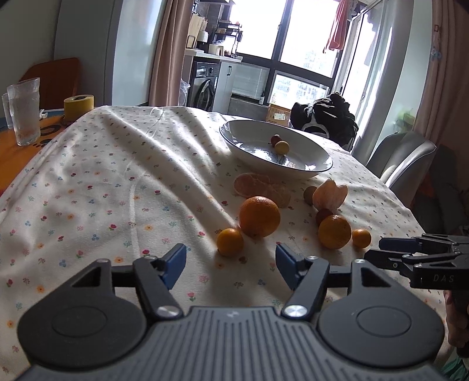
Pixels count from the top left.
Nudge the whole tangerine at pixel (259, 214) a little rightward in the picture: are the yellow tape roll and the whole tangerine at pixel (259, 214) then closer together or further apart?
further apart
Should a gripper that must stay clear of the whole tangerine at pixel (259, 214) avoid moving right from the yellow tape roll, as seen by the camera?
yes
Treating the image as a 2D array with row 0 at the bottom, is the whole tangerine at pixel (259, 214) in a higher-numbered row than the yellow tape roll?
no
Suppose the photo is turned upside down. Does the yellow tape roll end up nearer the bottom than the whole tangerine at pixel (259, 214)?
yes
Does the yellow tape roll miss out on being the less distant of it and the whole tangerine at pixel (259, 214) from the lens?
yes
